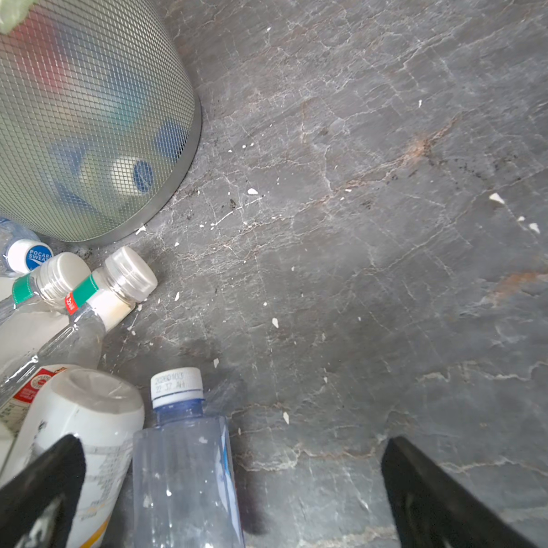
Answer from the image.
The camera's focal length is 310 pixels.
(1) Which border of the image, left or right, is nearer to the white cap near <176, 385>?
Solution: left
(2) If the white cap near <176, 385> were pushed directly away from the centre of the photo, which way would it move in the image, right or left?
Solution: left
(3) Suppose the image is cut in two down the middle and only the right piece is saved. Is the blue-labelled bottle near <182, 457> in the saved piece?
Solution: no
